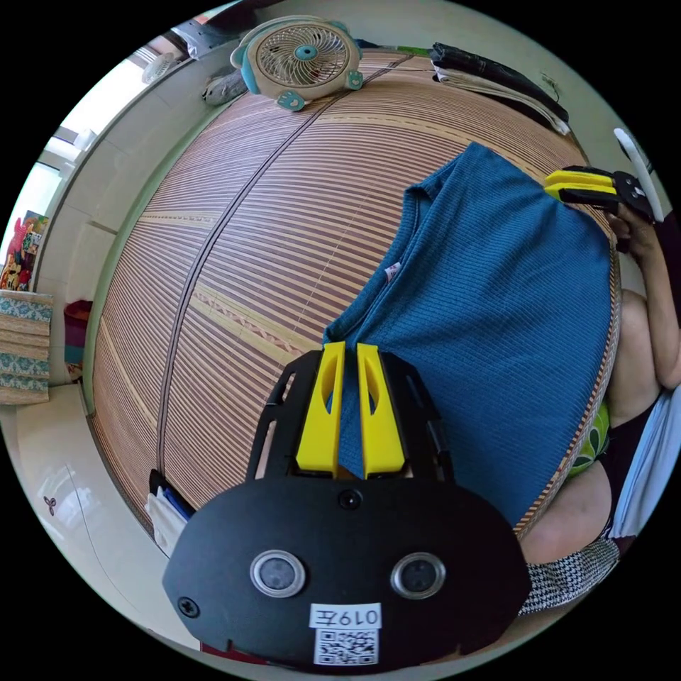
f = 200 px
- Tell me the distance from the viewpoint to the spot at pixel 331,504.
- 1.8 inches
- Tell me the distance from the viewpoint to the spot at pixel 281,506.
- 1.8 inches
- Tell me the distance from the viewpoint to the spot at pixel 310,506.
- 1.8 inches
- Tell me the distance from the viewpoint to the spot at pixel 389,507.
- 1.8 inches
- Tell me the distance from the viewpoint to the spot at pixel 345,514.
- 1.7 inches
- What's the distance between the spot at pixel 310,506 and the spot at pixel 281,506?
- 0.3 inches
